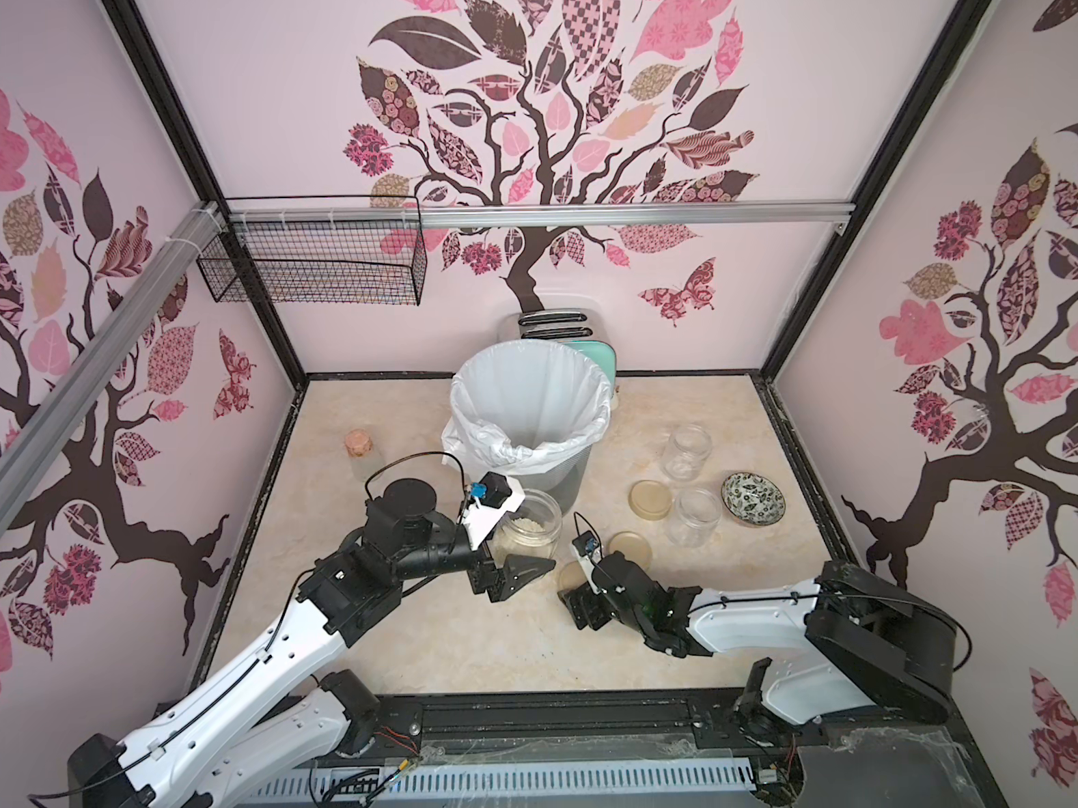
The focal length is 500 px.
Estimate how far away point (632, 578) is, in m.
0.674
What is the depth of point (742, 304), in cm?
116.2
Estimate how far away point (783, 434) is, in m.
1.168
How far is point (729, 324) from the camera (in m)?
1.213
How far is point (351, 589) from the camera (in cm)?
50.8
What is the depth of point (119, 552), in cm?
70.8
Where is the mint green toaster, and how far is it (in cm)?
(584, 330), 107.6 cm
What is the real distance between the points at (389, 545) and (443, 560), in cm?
8.6
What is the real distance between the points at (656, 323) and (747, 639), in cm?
78.5
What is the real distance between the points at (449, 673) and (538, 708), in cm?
15.4
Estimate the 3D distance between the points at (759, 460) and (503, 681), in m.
0.703
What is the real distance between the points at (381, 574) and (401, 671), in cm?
36.7
